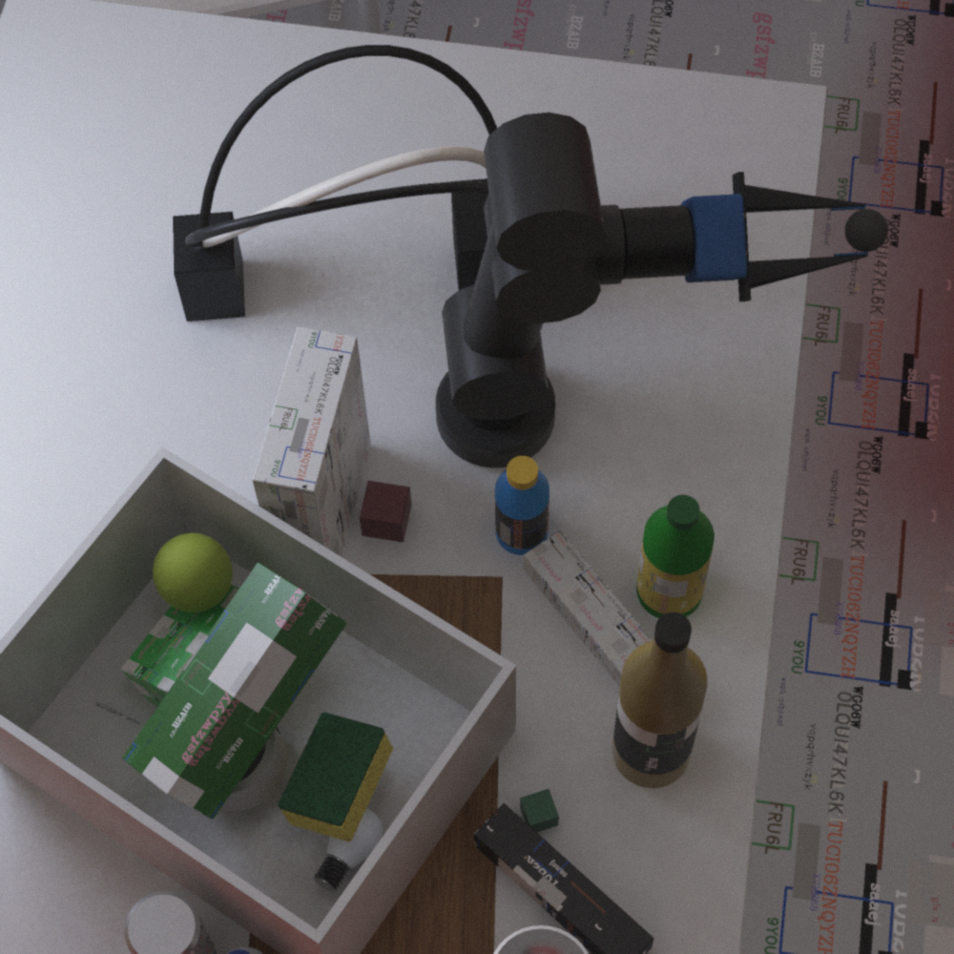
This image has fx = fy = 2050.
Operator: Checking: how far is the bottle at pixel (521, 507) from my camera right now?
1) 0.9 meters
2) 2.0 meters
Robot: 2) 2.0 meters
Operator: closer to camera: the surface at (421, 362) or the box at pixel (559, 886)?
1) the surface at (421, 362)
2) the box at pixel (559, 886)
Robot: 2) the box at pixel (559, 886)
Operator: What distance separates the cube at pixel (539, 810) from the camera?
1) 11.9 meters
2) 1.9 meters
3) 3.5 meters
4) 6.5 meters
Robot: 2) 1.9 meters
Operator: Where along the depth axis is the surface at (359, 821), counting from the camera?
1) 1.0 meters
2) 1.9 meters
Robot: 2) 1.9 meters
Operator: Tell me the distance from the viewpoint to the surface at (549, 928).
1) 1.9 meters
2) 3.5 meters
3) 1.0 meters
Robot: 1) 1.9 meters
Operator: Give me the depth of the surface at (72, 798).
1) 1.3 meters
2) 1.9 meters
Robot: 2) 1.9 meters
